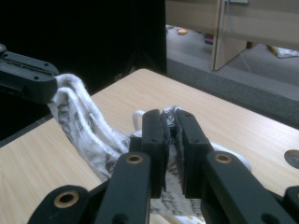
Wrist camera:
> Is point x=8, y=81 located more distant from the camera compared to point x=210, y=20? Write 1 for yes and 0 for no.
0
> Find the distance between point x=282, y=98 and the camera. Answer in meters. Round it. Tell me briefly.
Close to 1.5 m.
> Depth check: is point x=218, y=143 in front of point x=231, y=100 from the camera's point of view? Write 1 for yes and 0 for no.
1
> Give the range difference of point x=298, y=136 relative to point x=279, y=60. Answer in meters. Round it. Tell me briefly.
-1.4 m, approximately.
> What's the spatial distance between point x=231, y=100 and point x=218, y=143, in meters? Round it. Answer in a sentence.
They're about 1.2 m apart.
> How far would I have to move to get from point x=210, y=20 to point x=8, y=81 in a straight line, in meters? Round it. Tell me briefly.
About 1.8 m.
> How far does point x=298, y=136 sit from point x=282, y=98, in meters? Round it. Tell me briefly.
roughly 1.2 m
